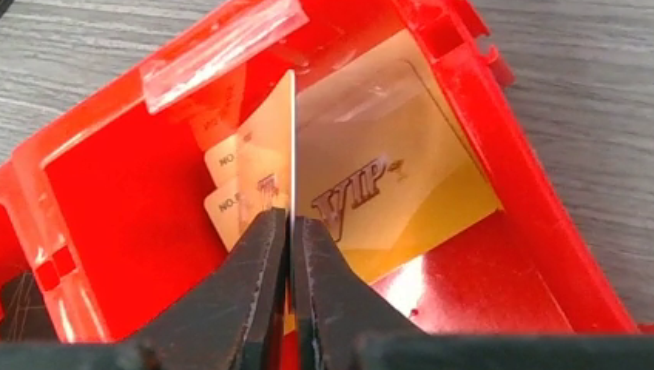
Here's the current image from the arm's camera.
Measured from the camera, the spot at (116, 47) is 26.2 cm away.
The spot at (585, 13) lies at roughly 20.1 cm from the camera.
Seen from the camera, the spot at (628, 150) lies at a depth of 19.9 cm.
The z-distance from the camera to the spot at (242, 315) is 8.9 cm.
